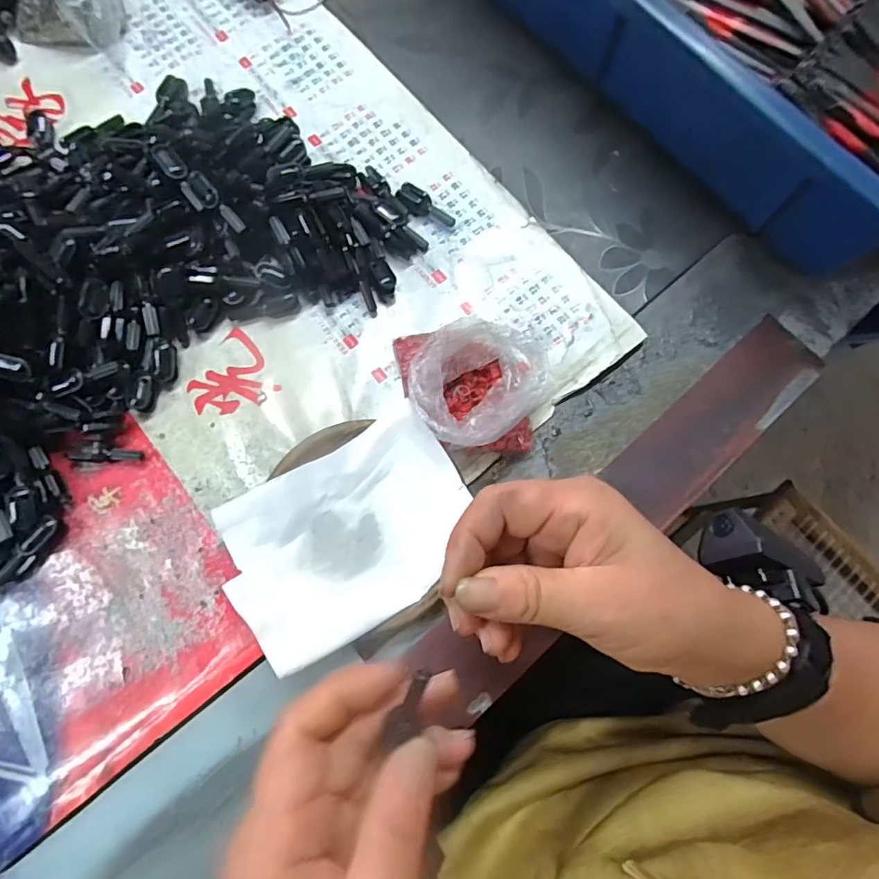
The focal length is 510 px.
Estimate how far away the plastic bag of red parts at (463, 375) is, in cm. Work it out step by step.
Opposite edges: (402, 381), (547, 381)
Real size ~ 8.3 cm
Apparent size = 547 - 402 = 145 px
Distance from the camera = focal length * real size / apparent size = 510 * 8.3 / 145 = 29.2 cm
